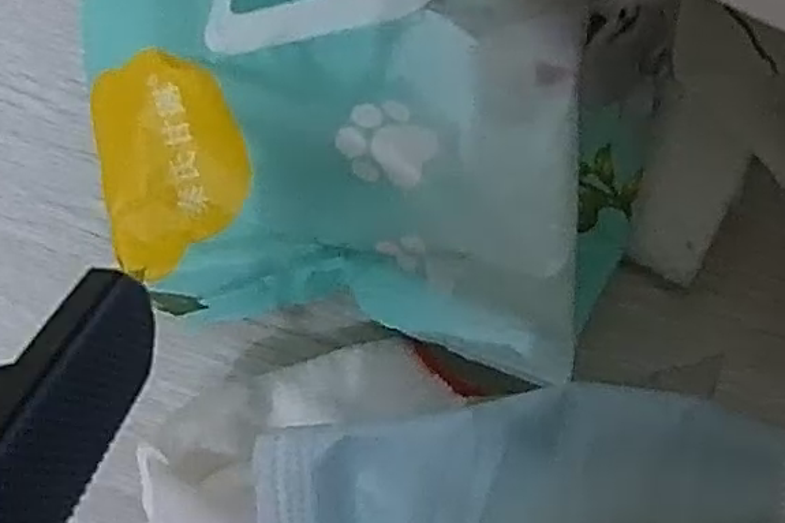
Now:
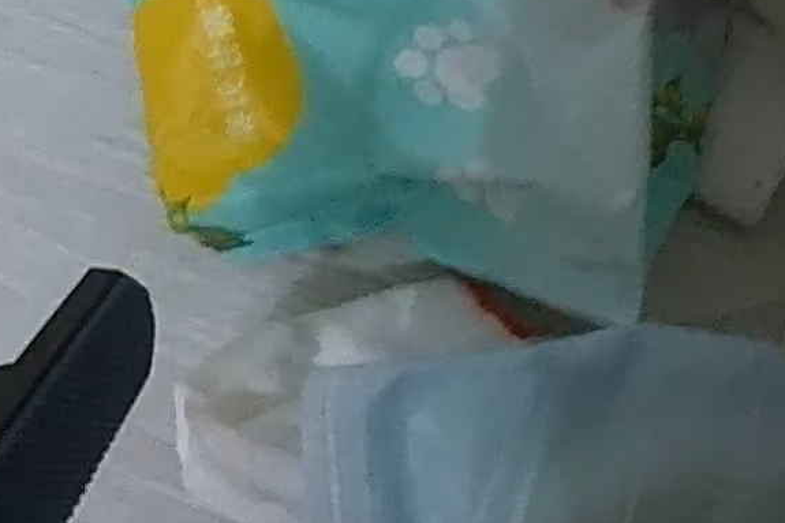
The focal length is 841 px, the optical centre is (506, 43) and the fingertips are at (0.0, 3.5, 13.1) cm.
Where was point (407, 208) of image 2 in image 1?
[351, 275]
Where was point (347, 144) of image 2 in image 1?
[292, 217]
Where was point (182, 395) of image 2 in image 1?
[144, 453]
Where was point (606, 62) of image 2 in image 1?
[534, 138]
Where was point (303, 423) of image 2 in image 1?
[256, 482]
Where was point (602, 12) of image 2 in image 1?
[529, 91]
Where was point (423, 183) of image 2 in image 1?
[365, 254]
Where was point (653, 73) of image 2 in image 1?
[579, 146]
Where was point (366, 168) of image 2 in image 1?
[311, 240]
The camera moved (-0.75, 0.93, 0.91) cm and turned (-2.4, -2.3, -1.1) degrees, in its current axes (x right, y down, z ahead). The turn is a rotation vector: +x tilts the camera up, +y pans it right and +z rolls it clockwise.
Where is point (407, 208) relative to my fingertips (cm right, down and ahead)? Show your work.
Match in image 1: (351, 275)
Lens distortion: too large to triangulate
Depth ≈ 18.4 cm
Right of the camera = (x - centre x) * depth / focal length = (407 - 506) * 18.4 / 841 = -2.2 cm
Down from the camera = (y - centre y) * depth / focal length = (208 - 43) * 18.4 / 841 = 3.6 cm
Offset = (right, down, depth) - fingertips = (-2.2, 3.6, 18.4) - (0.0, 3.5, 13.1) = (-2.2, 0.1, 5.3) cm
Would closing now pinch that exact spot? no
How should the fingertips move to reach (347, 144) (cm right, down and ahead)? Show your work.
Match in image 1: (292, 217)
Lens distortion: too large to triangulate
Depth ≈ 17.7 cm
Right of the camera = (x - centre x) * depth / focal length = (347 - 506) * 17.7 / 841 = -3.3 cm
Down from the camera = (y - centre y) * depth / focal length = (144 - 43) * 17.7 / 841 = 2.1 cm
Offset = (right, down, depth) - fingertips = (-3.3, 2.1, 17.7) - (0.0, 3.5, 13.1) = (-3.3, -1.4, 4.6) cm
Would closing now pinch that exact spot? no
